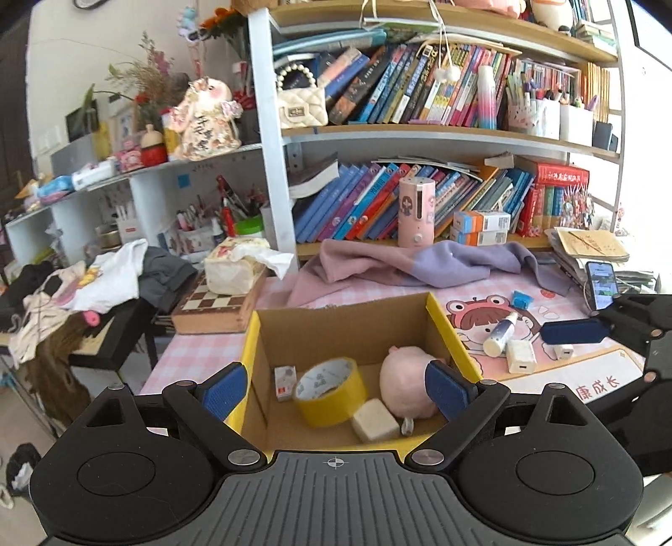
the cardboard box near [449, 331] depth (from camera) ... 33.8 cm
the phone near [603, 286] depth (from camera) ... 47.6 cm
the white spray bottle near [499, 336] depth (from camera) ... 43.7 cm
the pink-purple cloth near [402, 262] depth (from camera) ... 61.3 cm
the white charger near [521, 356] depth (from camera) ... 39.9 cm
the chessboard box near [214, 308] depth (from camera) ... 53.5 cm
